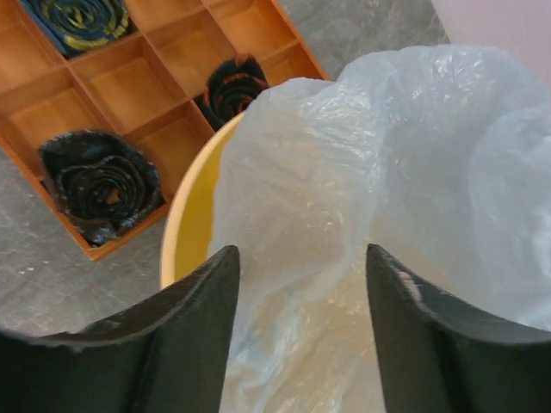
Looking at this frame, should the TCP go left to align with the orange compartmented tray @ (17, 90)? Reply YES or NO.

YES

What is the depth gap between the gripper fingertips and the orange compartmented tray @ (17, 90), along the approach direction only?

8.9 inches

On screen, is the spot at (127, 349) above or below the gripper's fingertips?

below

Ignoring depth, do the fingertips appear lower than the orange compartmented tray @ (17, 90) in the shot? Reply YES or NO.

YES

